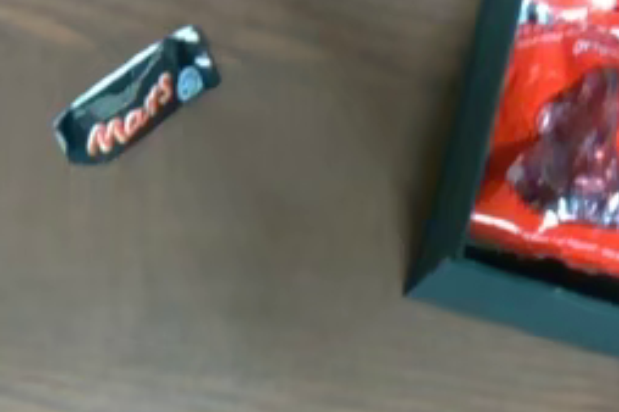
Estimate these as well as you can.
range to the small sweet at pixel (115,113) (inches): 14.2
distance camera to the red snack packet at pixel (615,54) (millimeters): 367
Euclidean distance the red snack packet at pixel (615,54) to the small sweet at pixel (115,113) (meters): 0.233
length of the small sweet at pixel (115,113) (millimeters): 83
